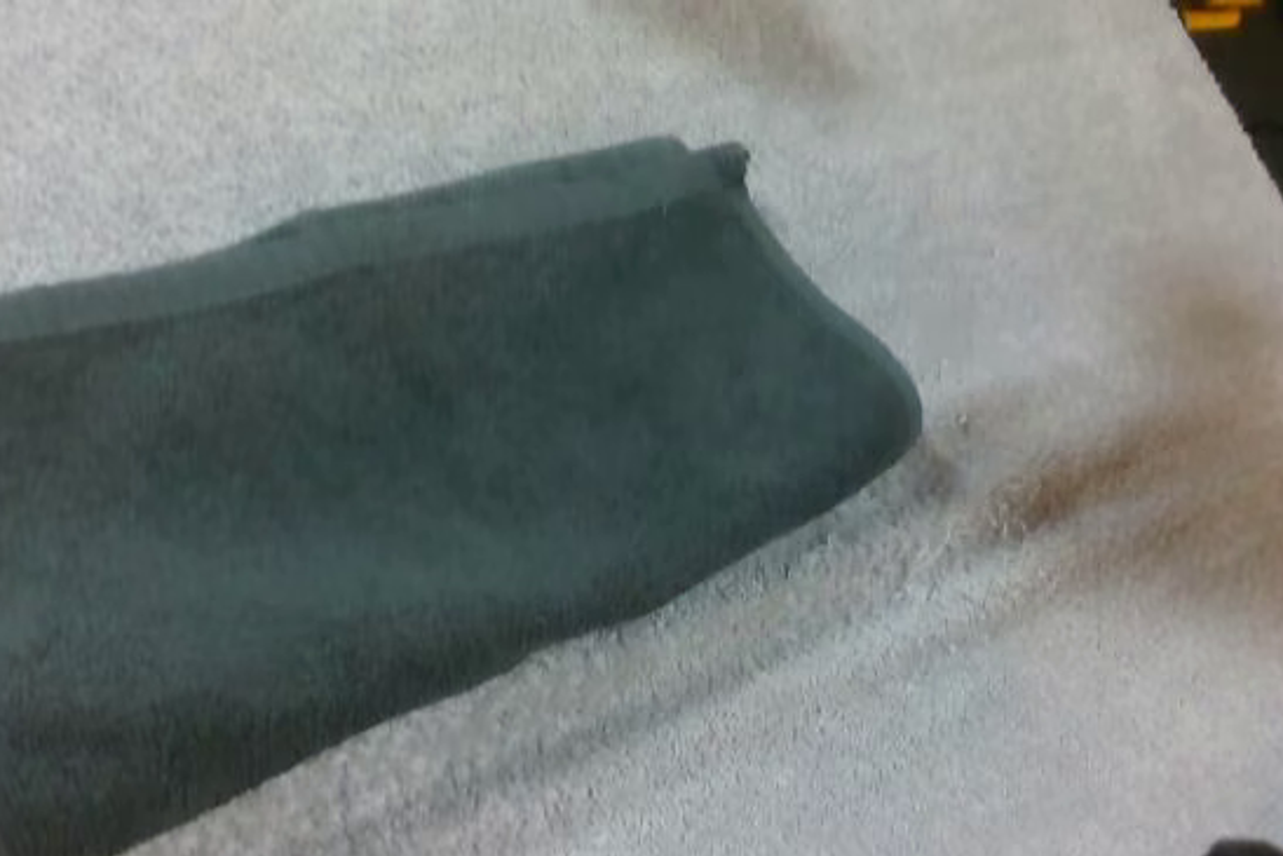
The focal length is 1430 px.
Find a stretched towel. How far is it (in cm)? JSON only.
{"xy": [303, 474], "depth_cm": 37.1}
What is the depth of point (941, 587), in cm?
47.3
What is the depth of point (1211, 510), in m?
0.559
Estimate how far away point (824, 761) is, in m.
0.427
